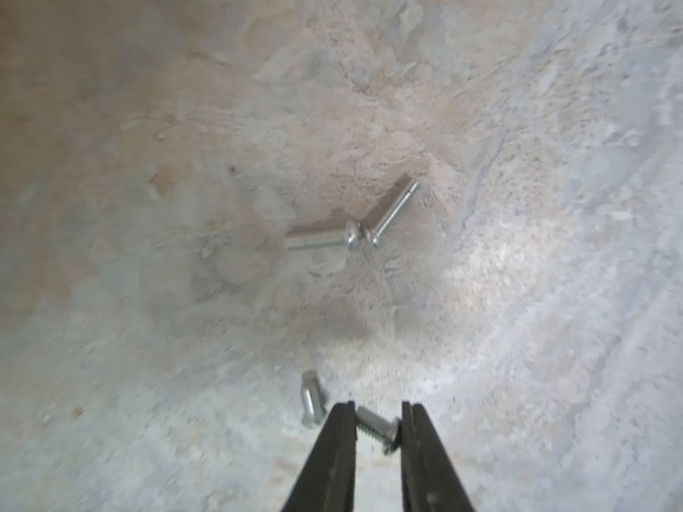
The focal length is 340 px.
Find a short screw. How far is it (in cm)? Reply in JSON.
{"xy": [345, 235], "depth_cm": 10.1}
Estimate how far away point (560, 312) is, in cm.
10.8
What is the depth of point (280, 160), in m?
0.096
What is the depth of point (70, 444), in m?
0.118
